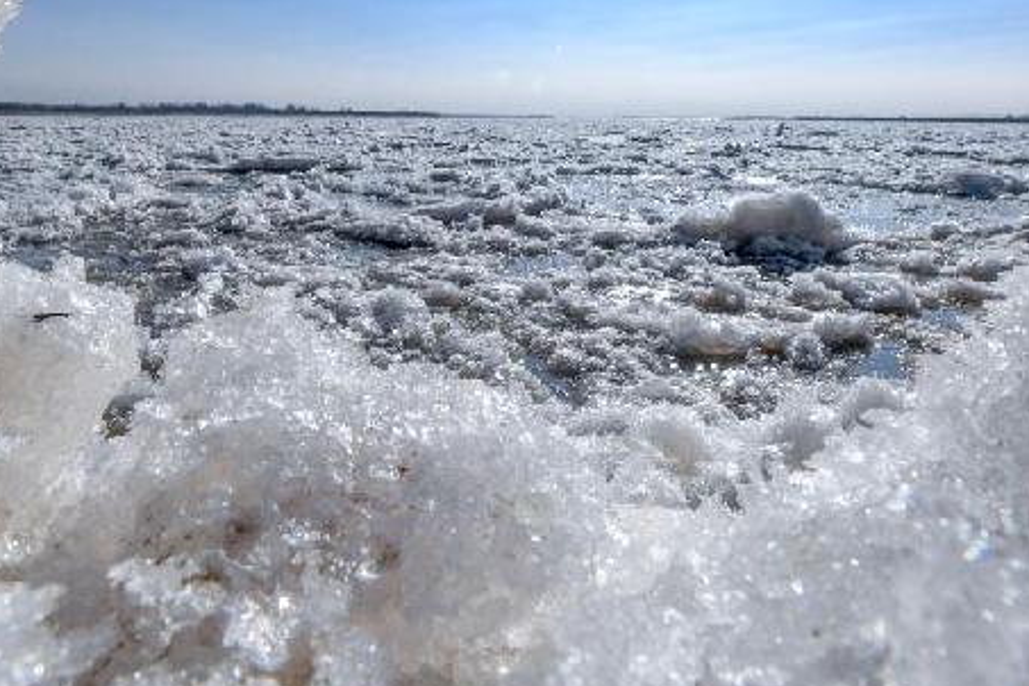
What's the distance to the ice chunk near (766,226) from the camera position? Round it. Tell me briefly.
327 cm.

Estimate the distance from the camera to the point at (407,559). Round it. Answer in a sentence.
That's 101 cm.

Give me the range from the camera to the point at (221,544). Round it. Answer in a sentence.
The point at (221,544) sits about 101 cm away.

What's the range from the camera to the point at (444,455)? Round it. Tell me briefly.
Close to 107 cm.

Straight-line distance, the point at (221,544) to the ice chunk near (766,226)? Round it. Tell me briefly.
About 262 cm, straight-line.

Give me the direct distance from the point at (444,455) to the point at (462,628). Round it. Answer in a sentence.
It comes to 18 cm.

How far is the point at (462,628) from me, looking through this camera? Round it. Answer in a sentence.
It's about 98 cm away.

